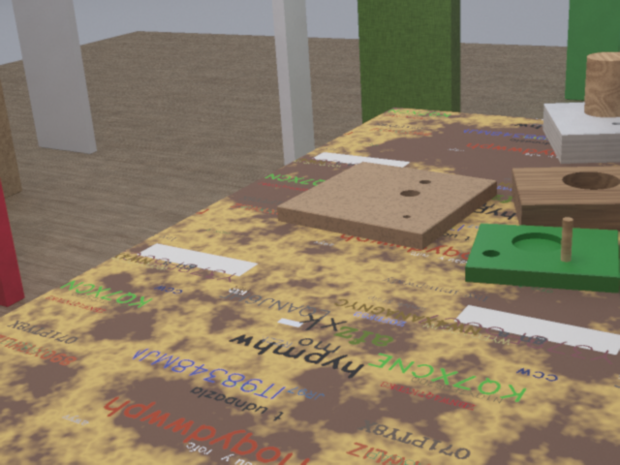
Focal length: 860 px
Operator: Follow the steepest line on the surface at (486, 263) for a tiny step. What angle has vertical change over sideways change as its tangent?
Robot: 2 degrees.
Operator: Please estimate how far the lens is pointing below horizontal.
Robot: 22 degrees.
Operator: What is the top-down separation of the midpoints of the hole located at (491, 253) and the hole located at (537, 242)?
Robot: 3 cm.
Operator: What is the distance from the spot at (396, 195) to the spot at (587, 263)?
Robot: 13 cm.
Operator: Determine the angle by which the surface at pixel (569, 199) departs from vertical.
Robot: 89 degrees.
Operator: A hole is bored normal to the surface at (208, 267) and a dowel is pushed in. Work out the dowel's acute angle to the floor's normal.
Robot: 0 degrees.
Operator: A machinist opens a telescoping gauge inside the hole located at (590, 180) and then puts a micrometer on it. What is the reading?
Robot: 3 cm.
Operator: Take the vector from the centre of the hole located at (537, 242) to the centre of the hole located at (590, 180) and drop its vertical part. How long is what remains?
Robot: 8 cm.
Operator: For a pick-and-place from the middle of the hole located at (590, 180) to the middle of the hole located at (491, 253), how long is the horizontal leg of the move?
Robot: 10 cm.
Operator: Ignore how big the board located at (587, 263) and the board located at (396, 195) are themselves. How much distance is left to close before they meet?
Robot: 2 cm.
